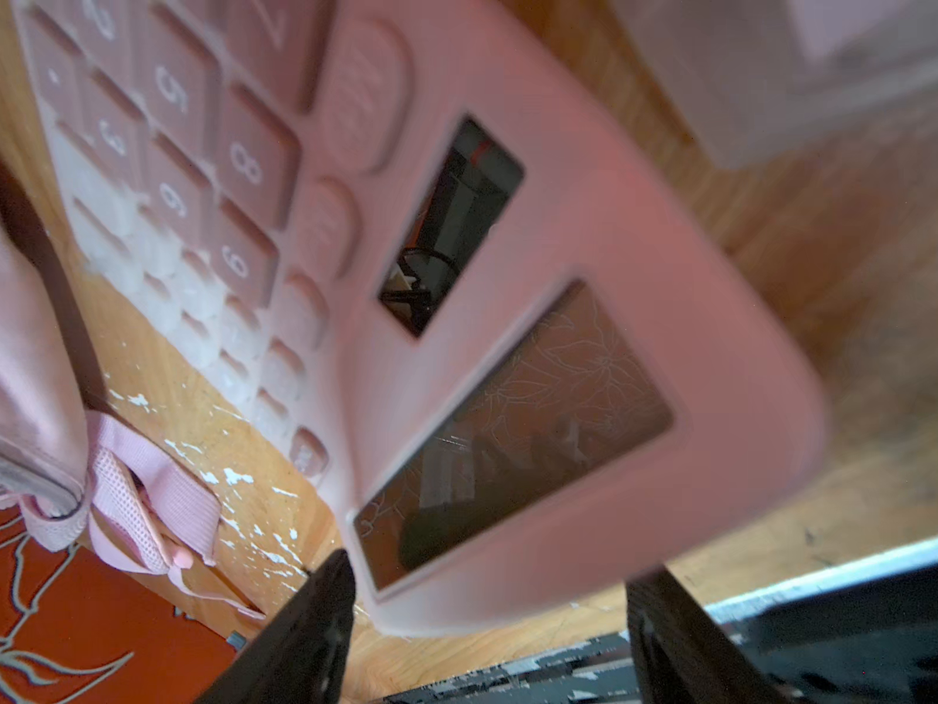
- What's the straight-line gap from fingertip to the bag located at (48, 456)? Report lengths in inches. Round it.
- approx. 9 in
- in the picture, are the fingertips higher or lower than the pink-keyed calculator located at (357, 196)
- lower
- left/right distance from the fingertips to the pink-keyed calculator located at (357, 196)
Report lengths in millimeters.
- 19 mm to the left
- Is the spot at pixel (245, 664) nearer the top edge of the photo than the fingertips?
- no
